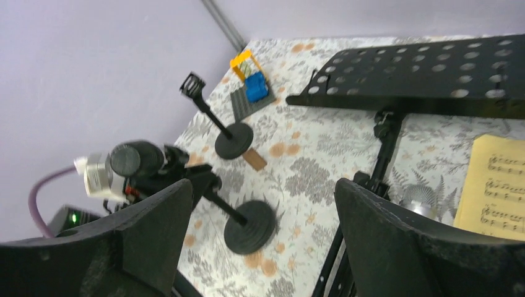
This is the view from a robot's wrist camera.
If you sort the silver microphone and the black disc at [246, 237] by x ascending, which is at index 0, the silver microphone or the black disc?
the black disc
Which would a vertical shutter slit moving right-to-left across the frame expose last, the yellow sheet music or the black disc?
the black disc
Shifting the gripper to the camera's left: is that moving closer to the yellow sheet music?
no
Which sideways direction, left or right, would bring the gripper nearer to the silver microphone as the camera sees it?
right
